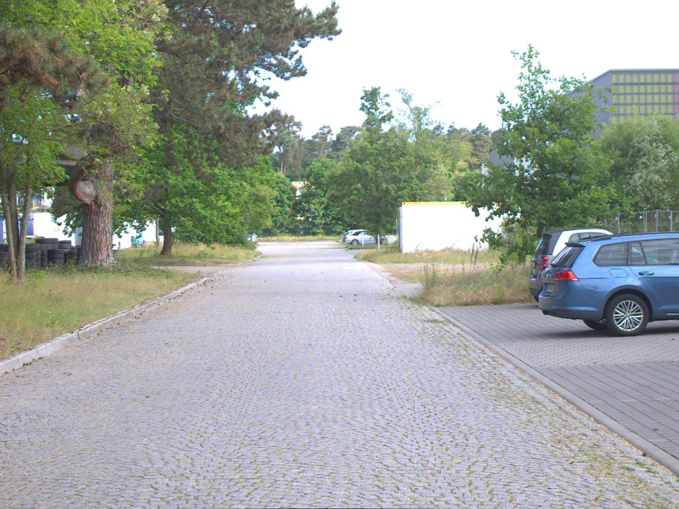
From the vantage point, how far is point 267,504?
8385 mm

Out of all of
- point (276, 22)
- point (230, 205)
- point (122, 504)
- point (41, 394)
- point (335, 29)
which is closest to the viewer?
point (122, 504)

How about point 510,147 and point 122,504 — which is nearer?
point 122,504

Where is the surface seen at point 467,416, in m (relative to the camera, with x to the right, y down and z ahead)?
(1.11, 1.39, 12.59)

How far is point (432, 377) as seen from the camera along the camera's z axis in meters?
15.8

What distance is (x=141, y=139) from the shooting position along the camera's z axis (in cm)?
3438

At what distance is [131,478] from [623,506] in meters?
3.05

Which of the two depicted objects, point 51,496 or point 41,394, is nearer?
point 51,496

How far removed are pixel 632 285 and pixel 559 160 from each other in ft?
36.2

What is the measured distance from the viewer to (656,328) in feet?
69.6

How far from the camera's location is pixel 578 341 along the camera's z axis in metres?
21.2

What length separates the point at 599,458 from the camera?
10455mm

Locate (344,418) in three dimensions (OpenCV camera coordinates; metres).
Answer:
(0.04, 1.36, 12.12)

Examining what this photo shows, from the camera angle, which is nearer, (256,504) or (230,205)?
(256,504)

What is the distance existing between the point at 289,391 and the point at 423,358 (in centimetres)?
449

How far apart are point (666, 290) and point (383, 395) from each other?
838 centimetres

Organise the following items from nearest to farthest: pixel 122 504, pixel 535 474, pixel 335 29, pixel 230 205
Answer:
pixel 122 504 < pixel 535 474 < pixel 335 29 < pixel 230 205

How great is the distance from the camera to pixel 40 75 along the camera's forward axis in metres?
19.0

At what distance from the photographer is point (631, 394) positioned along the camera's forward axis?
14.5m

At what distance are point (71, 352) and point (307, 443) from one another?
10.3m

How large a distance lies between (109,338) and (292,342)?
4.03 meters

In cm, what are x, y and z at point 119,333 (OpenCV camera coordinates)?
(-365, 130, 2412)

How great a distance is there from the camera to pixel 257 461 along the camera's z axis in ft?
32.3
